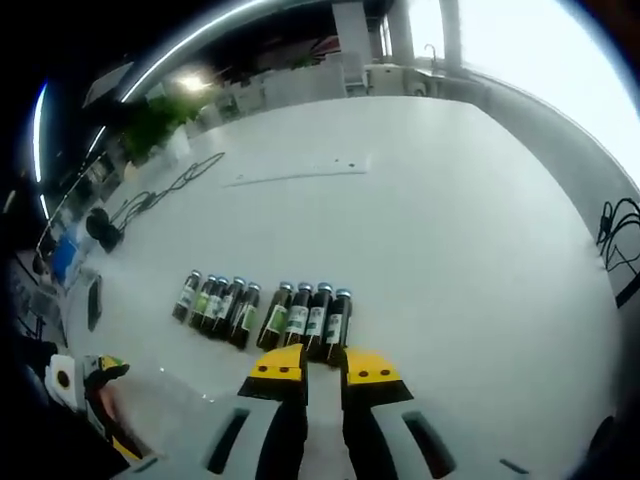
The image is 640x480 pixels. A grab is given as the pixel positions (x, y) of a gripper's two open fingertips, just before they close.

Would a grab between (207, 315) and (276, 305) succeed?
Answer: No

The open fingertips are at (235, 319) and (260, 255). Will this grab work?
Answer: No

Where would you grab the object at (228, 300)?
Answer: [[210, 343], [245, 274]]

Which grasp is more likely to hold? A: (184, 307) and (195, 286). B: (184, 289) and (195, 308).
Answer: B

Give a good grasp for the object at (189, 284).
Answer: [[173, 325], [206, 268]]

